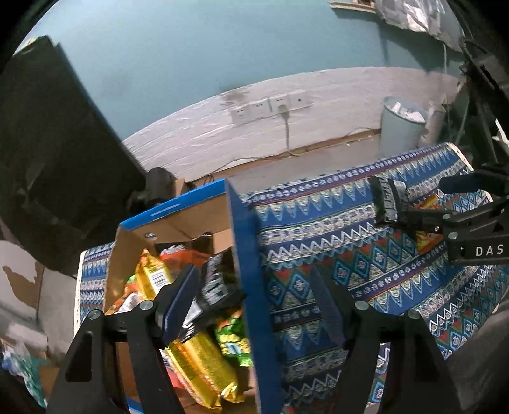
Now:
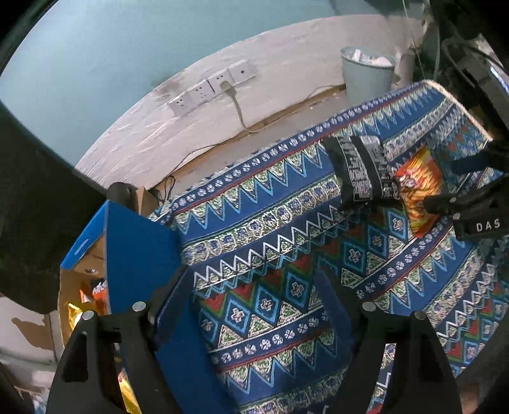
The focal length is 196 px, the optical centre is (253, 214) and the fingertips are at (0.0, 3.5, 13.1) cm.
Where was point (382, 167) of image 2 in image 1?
[405, 203]
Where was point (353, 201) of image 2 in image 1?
[385, 221]
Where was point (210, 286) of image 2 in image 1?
[281, 262]
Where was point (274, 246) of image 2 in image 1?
[329, 242]
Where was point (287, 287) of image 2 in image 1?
[336, 270]
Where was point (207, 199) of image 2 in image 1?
[283, 200]
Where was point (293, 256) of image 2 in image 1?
[341, 250]
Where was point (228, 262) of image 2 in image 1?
[297, 247]
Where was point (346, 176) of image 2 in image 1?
[382, 204]
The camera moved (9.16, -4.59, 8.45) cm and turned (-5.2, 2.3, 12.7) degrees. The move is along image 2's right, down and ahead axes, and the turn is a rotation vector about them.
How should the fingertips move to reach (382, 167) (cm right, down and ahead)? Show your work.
Same point in image 1: (405, 203)
Lens distortion: too large to triangulate
Depth by eye ≈ 18.8 cm
Right of the camera ≈ 15.1 cm
Down from the camera ≈ -5.6 cm
Offset = (right, down, depth) - fingertips = (15.1, -5.6, 18.8) - (0.0, 3.5, 13.1) = (15.1, -9.1, 5.7) cm
Between the fingers? no
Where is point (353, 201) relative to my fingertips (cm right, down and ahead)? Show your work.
Same point in image 1: (385, 221)
Lens distortion: too large to triangulate
Depth by eye ≈ 19.1 cm
Right of the camera ≈ 10.8 cm
Down from the camera ≈ -1.4 cm
Offset = (right, down, depth) - fingertips = (10.8, -1.4, 19.1) - (0.0, 3.5, 13.1) = (10.8, -4.9, 6.0) cm
Between the fingers? no
